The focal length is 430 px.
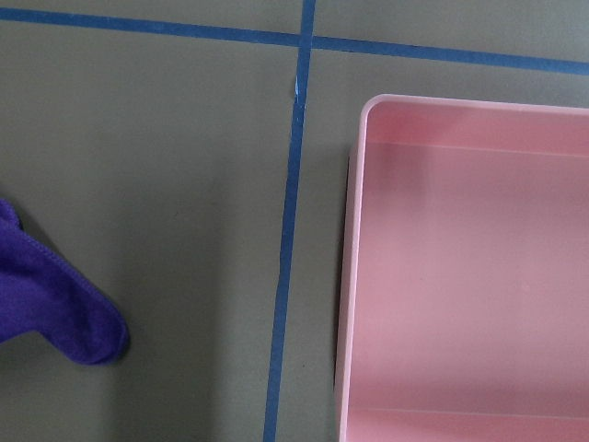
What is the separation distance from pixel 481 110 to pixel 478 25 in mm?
142

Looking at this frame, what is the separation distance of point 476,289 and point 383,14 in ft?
0.787

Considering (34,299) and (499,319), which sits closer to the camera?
(34,299)

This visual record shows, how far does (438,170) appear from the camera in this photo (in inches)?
13.81

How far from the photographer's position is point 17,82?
0.346 meters

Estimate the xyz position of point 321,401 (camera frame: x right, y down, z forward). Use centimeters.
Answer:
(2.2, 15.3, 35.6)

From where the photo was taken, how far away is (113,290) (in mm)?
351

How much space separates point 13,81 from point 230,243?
0.221 meters

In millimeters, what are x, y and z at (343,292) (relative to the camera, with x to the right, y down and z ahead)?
(36, 55, 319)

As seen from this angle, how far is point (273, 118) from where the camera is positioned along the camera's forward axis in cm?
35.0

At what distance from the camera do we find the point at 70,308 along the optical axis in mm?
344

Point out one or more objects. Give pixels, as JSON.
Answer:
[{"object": "pink bin", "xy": [358, 230]}]

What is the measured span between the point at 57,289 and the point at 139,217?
87 mm

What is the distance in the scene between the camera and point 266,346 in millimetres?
354

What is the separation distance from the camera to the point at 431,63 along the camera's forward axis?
0.351 metres

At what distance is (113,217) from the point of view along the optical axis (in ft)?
1.149
